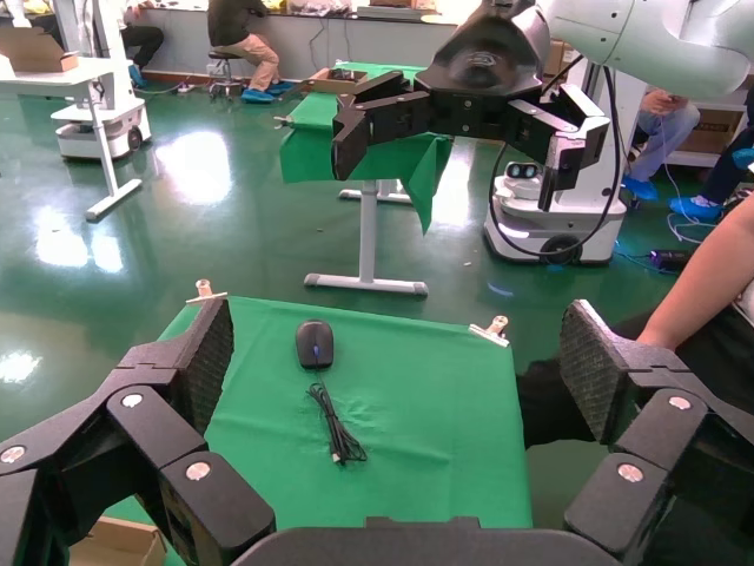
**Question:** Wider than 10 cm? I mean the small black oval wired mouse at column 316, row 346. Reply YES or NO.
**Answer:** NO.

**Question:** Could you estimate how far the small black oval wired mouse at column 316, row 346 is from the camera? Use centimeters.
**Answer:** Approximately 80.1 cm.

